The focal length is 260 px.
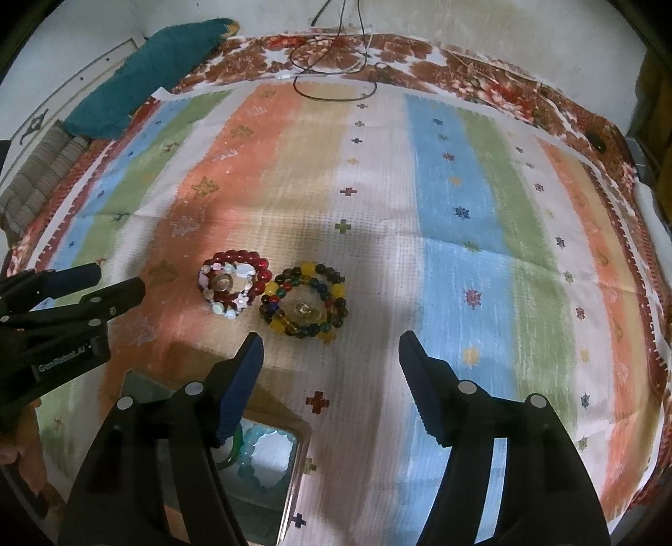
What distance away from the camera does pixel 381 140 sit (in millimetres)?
344

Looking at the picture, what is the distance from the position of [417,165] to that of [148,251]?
36.7 cm

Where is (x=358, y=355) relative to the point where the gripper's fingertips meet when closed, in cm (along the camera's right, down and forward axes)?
(1.9, 3.1, 8.2)

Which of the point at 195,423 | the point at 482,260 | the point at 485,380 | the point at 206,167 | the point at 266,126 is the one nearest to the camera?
the point at 195,423

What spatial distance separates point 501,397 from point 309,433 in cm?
18.0

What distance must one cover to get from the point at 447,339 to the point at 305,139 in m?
0.325

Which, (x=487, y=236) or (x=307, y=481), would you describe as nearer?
(x=307, y=481)

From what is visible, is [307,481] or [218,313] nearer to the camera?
[307,481]

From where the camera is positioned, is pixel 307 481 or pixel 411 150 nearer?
pixel 307 481

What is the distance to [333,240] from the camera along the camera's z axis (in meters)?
0.262

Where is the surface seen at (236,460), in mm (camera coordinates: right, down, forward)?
(-82, 155, 163)

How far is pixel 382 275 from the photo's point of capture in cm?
24.3

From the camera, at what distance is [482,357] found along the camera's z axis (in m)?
0.208

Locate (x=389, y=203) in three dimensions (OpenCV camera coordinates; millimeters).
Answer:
(63, -82, 285)

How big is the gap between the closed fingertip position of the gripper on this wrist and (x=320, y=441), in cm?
11.1

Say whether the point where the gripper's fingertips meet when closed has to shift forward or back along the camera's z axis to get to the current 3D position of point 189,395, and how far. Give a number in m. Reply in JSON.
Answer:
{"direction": "back", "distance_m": 0.062}

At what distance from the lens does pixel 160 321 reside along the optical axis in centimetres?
21.5

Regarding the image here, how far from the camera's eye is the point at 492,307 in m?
0.230

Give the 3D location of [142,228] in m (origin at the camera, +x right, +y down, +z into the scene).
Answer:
(-0.253, -0.061, 0.267)

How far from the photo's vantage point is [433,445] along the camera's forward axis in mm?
171

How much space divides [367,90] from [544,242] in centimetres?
43.0

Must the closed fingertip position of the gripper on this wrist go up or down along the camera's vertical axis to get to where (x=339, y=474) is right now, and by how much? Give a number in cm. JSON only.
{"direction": "down", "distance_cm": 12.4}

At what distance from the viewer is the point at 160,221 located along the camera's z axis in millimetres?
272

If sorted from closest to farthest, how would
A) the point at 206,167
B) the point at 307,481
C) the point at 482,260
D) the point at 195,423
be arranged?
the point at 195,423, the point at 307,481, the point at 482,260, the point at 206,167

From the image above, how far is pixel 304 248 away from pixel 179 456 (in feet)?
0.746

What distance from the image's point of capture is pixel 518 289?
23.8 cm

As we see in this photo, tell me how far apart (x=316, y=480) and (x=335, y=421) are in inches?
2.21
